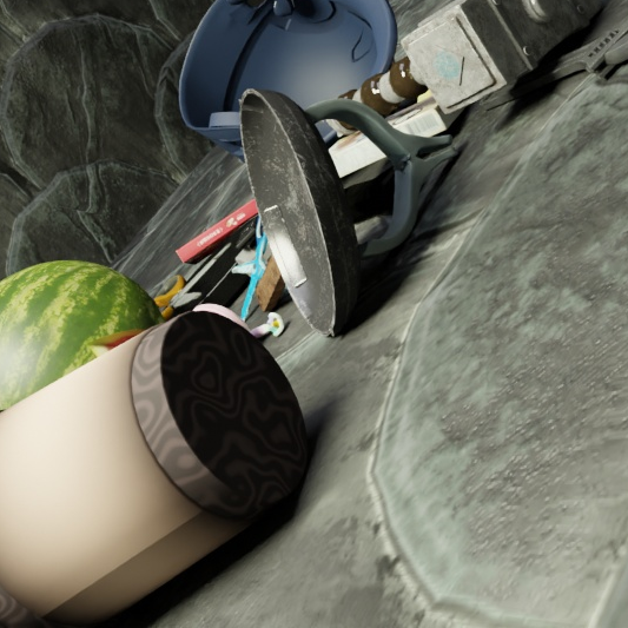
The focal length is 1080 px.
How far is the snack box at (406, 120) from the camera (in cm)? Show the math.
Edges: (338, 176), (455, 117)
Actual span across the view ≈ 12.9 cm
Span in pixels = √((455 - 338)² + (176 - 117)²) = 131 px
Distance from the camera = focal length · actual span / span in pixels = 1080 · 12.9 / 131 = 106.4 cm
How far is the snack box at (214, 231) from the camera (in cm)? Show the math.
Edges: (179, 260), (257, 207)
Actual span across the view ≈ 12.9 cm
Span in pixels = √((257 - 179)² + (260 - 207)²) = 94 px
Distance from the camera = focal length · actual span / span in pixels = 1080 · 12.9 / 94 = 148.2 cm
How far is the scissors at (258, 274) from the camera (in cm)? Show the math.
Edges: (258, 214), (275, 305)
Actual span across the view ≈ 9.6 cm
Span in pixels = √((275 - 258)² + (305 - 214)²) = 93 px
Distance from the camera = focal length · actual span / span in pixels = 1080 · 9.6 / 93 = 111.5 cm
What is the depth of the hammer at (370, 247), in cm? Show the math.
Edges: (231, 270), (422, 197)
Actual span across the view ≈ 21.0 cm
Span in pixels = √((422 - 231)² + (270 - 197)²) = 204 px
Distance from the camera = focal length · actual span / span in pixels = 1080 · 21.0 / 204 = 111.2 cm
